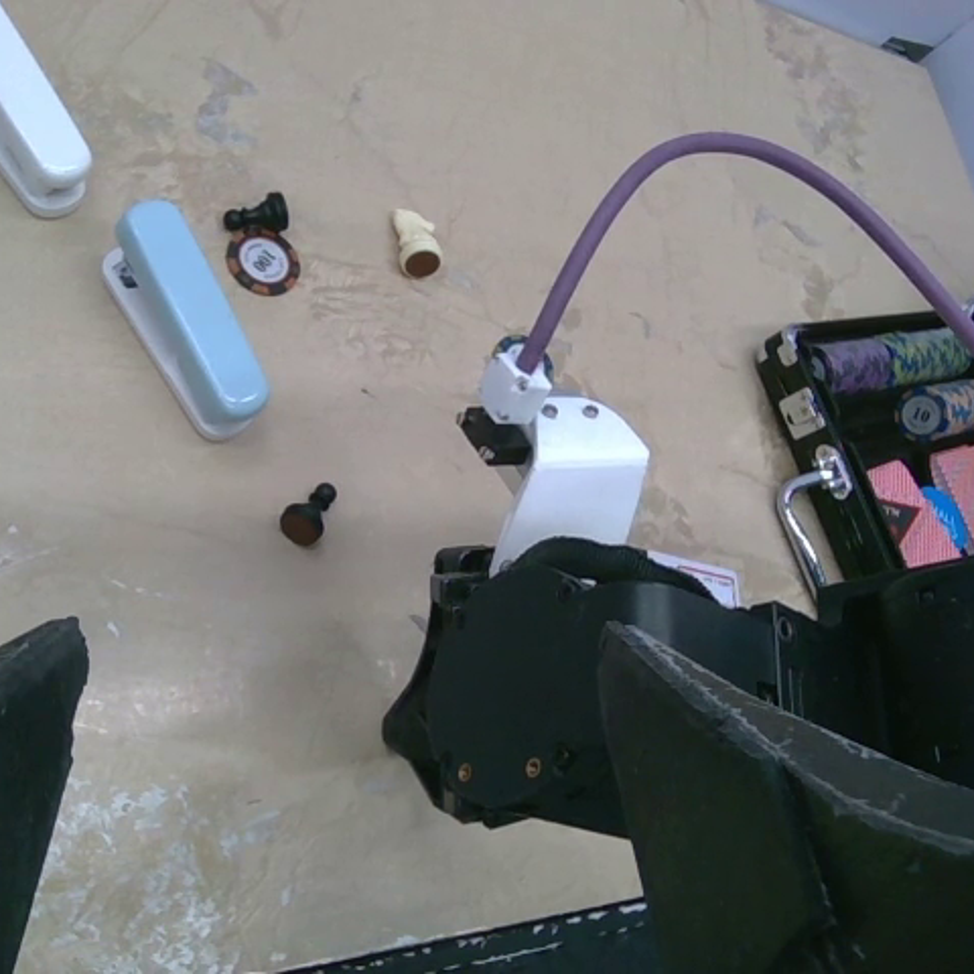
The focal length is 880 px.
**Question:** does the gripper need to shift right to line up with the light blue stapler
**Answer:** No.

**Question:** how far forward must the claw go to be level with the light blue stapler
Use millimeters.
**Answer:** 241 mm forward.

